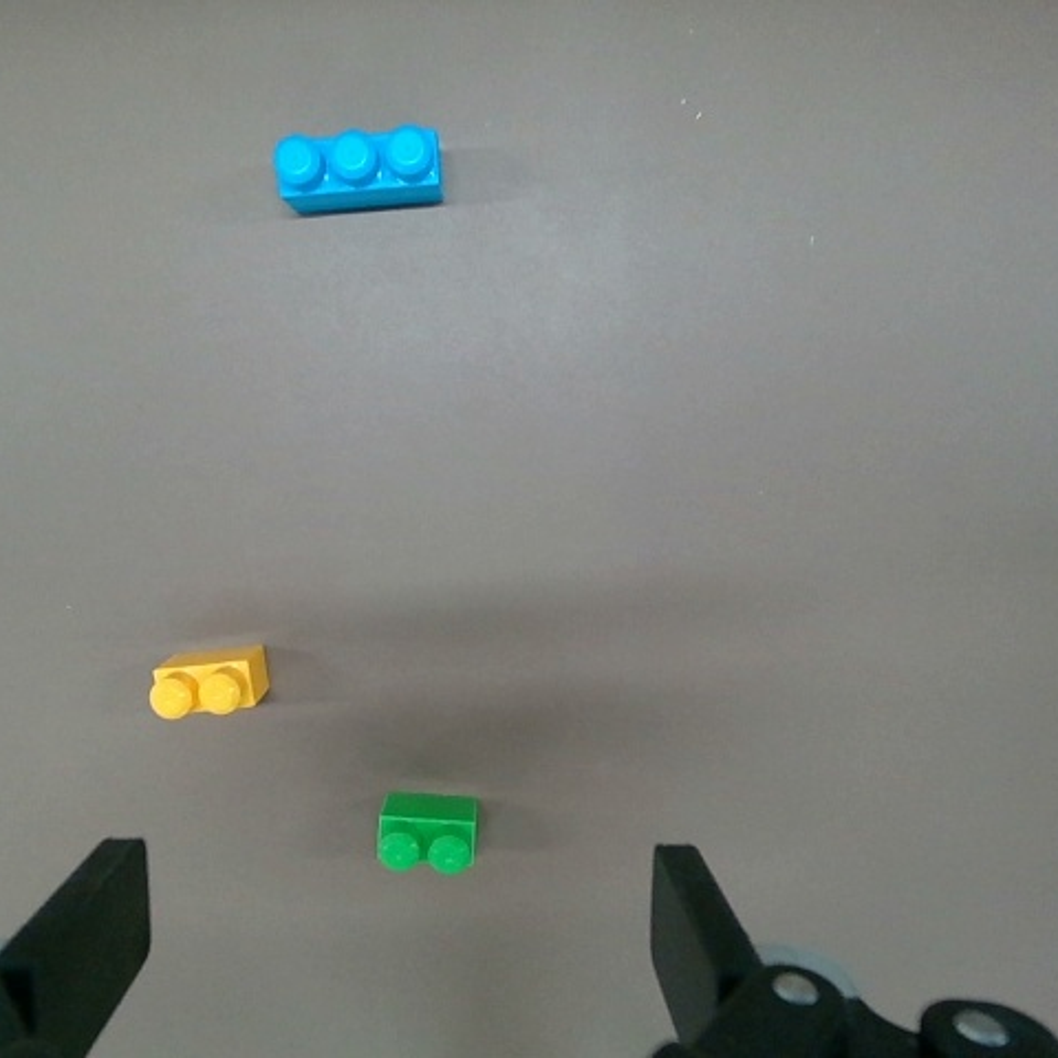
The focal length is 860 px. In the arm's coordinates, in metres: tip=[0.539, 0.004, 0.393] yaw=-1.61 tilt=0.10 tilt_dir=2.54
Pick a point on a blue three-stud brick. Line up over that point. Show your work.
Blue three-stud brick: pixel (358, 168)
Going straight down, the gripper lands at: (474, 531)
Offset right in the picture ≈ -0.062 m
Offset up in the picture ≈ 0.215 m
Picture right, in the arm's axes = (cos(yaw), sin(yaw)) = (cos(-1.61), sin(-1.61)) = (-0.039, -0.999)
Picture up, in the arm's axes = (-sin(yaw), cos(yaw)) = (0.999, -0.039)
Move = offset right * picture right + offset up * picture up = -0.062 * (-0.039, -0.999) + 0.215 * (0.999, -0.039) = (0.217, 0.054) m
New position = tip + move = (0.539, 0.004) + (0.217, 0.054) = (0.756, 0.058) m
Length of the move = sqrt(0.217^2 + 0.054^2) = 0.224 m
Already lined up (within 0.02 m)? 0.224 >= 0.02, so no
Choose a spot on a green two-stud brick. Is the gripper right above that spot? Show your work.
Green two-stud brick: pixel (428, 832)
Going straight down, the gripper lands at: (474, 531)
Offset right in the picture ≈ -0.030 m
Offset up in the picture ≈ -0.187 m
Picture right, in the arm's axes = (cos(yaw), sin(yaw)) = (cos(-1.61), sin(-1.61)) = (-0.039, -0.999)
Picture up, in the arm's axes = (-sin(yaw), cos(yaw)) = (0.999, -0.039)
Move = offset right * picture right + offset up * picture up = -0.030 * (-0.039, -0.999) + (-0.187) * (0.999, -0.039) = (-0.186, 0.037) m
New position = tip + move = (0.539, 0.004) + (-0.186, 0.037) = (0.353, 0.041) m
Length of the move = sqrt((-0.186)^2 + 0.037^2) = 0.190 m
Lined up (within 0.02 m)? 0.190 >= 0.02, so no
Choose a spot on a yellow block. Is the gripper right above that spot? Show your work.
Yellow block: pixel (210, 684)
Going straight down, the gripper lands at: (474, 531)
Offset right in the picture ≈ -0.161 m
Offset up in the picture ≈ -0.085 m
Picture right, in the arm's axes = (cos(yaw), sin(yaw)) = (cos(-1.61), sin(-1.61)) = (-0.039, -0.999)
Picture up, in the arm's axes = (-sin(yaw), cos(yaw)) = (0.999, -0.039)
Move = offset right * picture right + offset up * picture up = -0.161 * (-0.039, -0.999) + (-0.085) * (0.999, -0.039) = (-0.079, 0.164) m
New position = tip + move = (0.539, 0.004) + (-0.079, 0.164) = (0.460, 0.168) m
Length of the move = sqrt((-0.079)^2 + 0.164^2) = 0.182 m
Lined up (within 0.02 m)? 0.182 >= 0.02, so no
